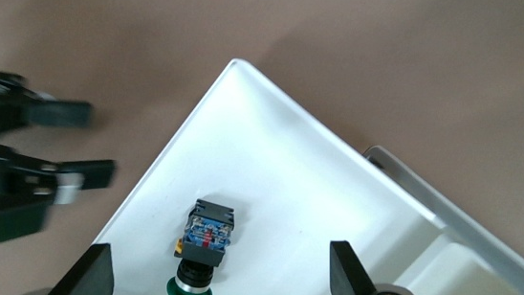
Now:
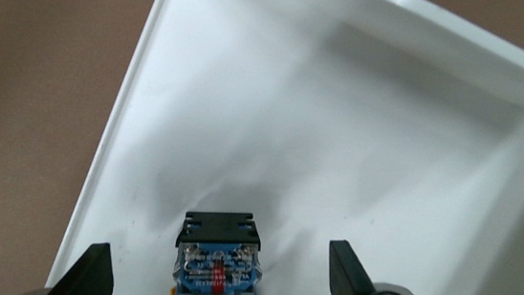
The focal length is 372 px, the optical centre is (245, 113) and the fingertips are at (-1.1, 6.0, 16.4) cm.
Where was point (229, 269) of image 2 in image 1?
[214, 235]
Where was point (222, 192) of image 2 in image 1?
[219, 194]
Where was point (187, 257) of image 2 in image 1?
[194, 223]
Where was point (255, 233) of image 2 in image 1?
[232, 220]
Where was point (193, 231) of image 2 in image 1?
[200, 210]
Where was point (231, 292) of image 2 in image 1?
[212, 247]
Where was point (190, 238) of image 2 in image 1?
[198, 213]
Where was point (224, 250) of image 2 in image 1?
[214, 224]
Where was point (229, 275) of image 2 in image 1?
[213, 238]
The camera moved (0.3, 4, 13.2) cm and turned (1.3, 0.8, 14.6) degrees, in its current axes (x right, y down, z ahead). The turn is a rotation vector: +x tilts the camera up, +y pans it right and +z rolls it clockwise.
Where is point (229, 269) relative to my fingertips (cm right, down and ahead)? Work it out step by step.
Same point in image 1: (214, 235)
Lens distortion: small
Corrected for the turn = (214, 235) rotated by (-1.3, -0.8, -14.6) degrees = (242, 249)
Disparity in y = 249 - 269 = -20 px
Pixels from centre = 249 - 113 = 136 px
Depth = (focal length * move down - pixels from centre * move ahead) / disparity = (372 * 4 - 136 * 13.2) / (-20) = (1488 - 1795.2) / (-20) = -307.2 / (-20) = 15.4 cm
Right of the camera = (x - centre x) * depth / focal length = (229 - 245) * 15.4 / 372 = -0.7 cm
Down from the camera = (y - centre y) * depth / focal length = (269 - 113) * 15.4 / 372 = 6.5 cm
From the fingertips = (right, down, depth) - fingertips = (-0.7, 6.5, 15.4) - (-1.1, 6.0, 16.4) = (0.4, 0.5, -1.0) cm
Between the fingers? yes
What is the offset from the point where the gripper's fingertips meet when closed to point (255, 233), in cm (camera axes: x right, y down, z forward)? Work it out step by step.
Same point in image 1: (232, 220)
Lens distortion: small
Corrected for the turn = (232, 220) rotated by (-1.3, -0.8, -14.6) degrees = (255, 230)
Disparity in y = 230 - 233 = -3 px, too small to triangulate
Estimated depth ≈ 17.5 cm
Right of the camera = (x - centre x) * depth / focal length = (255 - 245) * 17.5 / 372 = 0.5 cm
Down from the camera = (y - centre y) * depth / focal length = (233 - 113) * 17.5 / 372 = 5.6 cm
From the fingertips = (right, down, depth) - fingertips = (0.5, 5.6, 17.5) - (-1.1, 6.0, 16.4) = (1.6, -0.4, 1.1) cm
Between the fingers? maybe
